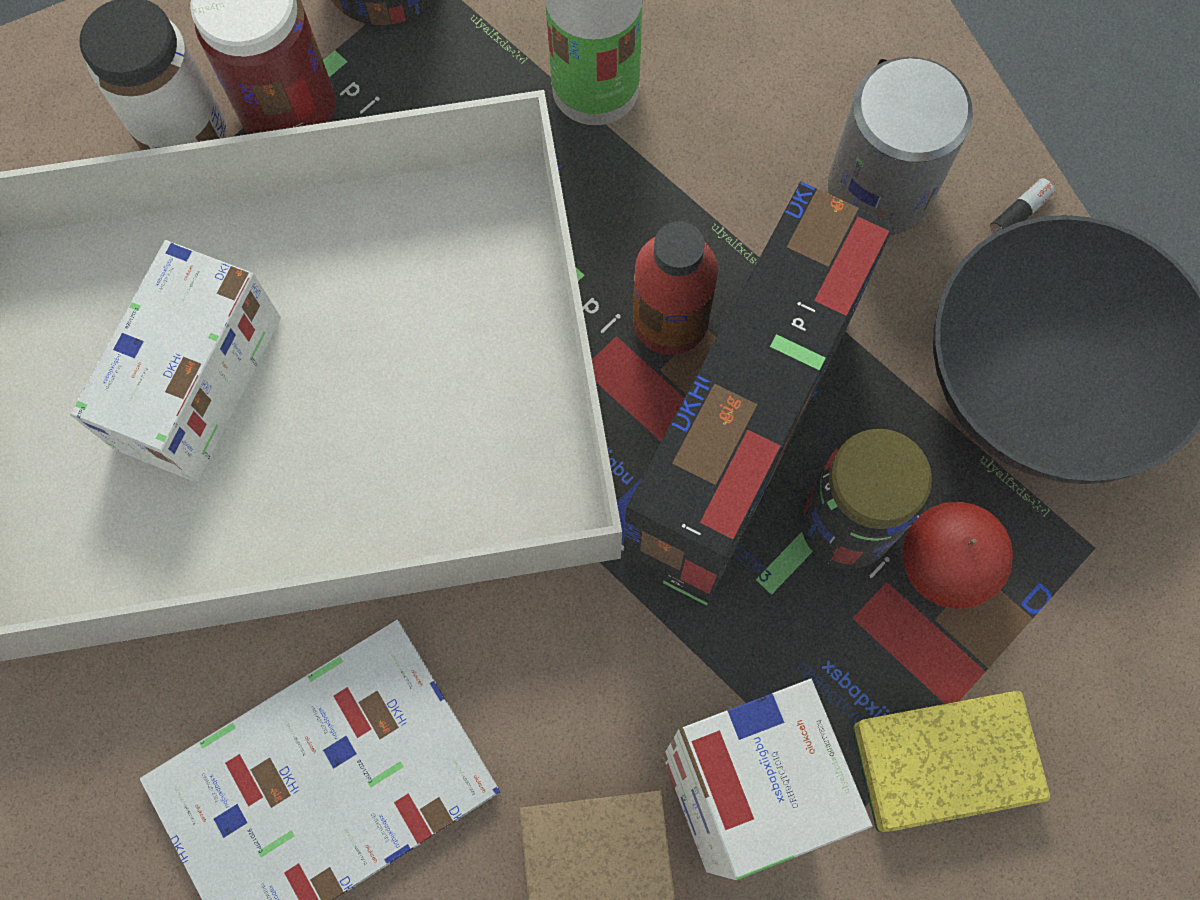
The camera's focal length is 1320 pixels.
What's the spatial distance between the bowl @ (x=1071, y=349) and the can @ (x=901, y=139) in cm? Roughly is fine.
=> Approx. 19 centimetres
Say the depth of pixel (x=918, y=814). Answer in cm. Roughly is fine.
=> Approx. 78 centimetres
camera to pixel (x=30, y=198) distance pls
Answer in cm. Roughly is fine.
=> Approx. 88 centimetres
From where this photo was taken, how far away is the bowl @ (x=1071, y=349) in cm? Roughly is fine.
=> Approx. 89 centimetres
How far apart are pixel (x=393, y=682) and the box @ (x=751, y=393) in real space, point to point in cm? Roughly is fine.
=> Approx. 29 centimetres
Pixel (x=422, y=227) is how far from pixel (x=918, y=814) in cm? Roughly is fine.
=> Approx. 50 centimetres
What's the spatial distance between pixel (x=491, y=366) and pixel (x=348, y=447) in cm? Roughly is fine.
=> Approx. 11 centimetres
